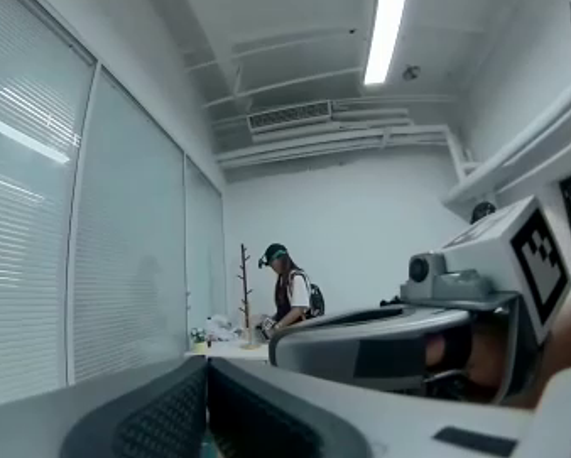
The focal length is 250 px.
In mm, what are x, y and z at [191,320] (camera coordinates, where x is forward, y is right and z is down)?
(1878, -723, 747)

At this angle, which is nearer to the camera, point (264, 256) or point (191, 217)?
point (191, 217)

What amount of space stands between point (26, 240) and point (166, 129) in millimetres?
1433

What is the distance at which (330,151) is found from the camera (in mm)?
3236

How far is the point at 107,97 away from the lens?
3.489 ft

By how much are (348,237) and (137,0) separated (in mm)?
3230

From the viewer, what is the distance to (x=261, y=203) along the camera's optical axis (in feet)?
10.898

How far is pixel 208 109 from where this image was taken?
2.892 meters

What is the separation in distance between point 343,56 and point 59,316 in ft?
10.747

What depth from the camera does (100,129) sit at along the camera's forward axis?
39.36 inches

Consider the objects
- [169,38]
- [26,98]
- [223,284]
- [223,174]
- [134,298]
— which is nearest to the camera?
[26,98]

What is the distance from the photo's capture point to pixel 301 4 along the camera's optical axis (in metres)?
1.921

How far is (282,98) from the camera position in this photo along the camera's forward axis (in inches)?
119.32

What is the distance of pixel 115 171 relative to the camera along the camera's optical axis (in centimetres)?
111.3

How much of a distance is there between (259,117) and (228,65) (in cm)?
65.6

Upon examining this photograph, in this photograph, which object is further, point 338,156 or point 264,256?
point 338,156

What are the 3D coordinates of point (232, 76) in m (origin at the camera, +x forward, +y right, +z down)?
(2.509, -0.496, -1.664)

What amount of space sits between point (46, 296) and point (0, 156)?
1.756 feet

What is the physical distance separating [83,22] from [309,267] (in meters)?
3.081

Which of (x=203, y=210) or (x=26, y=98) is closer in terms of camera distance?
(x=26, y=98)

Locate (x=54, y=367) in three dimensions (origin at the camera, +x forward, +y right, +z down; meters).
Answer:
(0.612, -0.810, 0.535)

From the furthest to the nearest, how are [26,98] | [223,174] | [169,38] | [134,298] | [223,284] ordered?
1. [223,174]
2. [223,284]
3. [169,38]
4. [134,298]
5. [26,98]

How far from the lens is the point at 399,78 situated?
2.798m
